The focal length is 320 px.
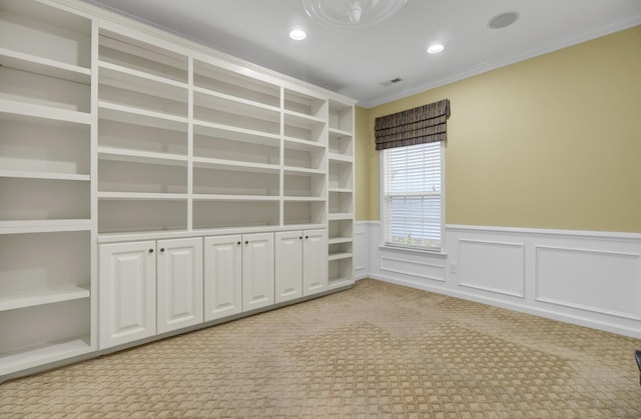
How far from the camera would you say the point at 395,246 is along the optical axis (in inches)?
180

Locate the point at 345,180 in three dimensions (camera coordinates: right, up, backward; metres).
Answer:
(0.34, 0.40, -4.39)

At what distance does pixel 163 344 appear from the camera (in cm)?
258

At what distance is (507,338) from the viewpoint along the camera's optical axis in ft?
8.90

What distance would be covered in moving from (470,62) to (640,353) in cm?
309

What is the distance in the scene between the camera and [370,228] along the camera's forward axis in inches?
194

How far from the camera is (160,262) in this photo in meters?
2.60

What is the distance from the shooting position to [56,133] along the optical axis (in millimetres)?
2402

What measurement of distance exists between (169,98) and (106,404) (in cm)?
242

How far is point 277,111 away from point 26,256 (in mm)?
2454

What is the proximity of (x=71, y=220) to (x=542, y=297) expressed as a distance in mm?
4201

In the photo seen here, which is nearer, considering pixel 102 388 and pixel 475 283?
pixel 102 388

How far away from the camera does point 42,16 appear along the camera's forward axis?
2.28 meters

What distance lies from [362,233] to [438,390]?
9.76 ft

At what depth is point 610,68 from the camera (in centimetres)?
284

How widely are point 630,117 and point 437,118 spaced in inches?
70.1

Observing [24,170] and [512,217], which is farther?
[512,217]

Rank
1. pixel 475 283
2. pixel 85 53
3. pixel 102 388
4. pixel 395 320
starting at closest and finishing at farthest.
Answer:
pixel 102 388
pixel 85 53
pixel 395 320
pixel 475 283

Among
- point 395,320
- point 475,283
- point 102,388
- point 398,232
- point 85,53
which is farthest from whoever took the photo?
point 398,232

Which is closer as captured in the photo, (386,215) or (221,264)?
(221,264)

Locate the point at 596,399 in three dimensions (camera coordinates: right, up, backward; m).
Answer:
(1.61, -1.11, -1.86)

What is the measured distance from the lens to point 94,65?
2.31 meters

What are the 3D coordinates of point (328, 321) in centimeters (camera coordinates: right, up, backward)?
(7, -110, -311)
